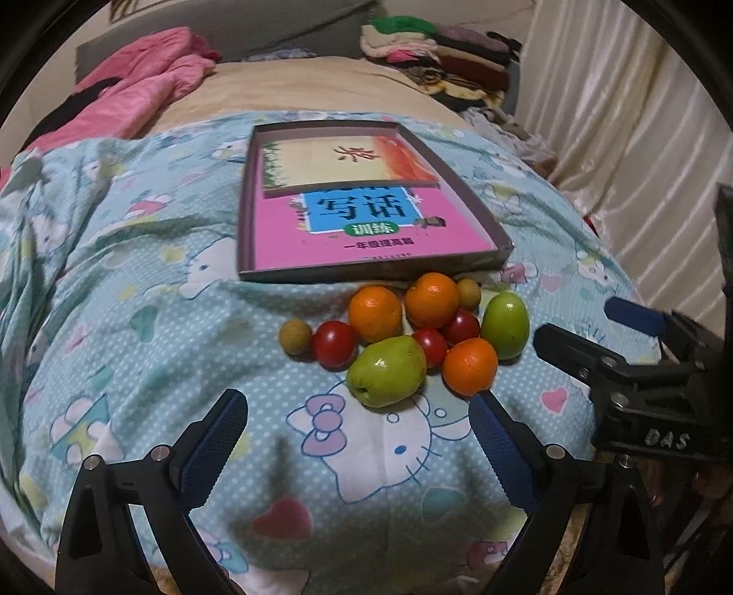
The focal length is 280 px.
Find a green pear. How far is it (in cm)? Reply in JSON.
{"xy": [387, 371], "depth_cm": 15.6}
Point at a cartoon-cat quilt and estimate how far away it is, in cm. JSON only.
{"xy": [138, 321], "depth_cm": 15.7}
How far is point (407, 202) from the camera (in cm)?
28.3
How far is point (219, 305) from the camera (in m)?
0.163
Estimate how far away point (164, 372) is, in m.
0.133
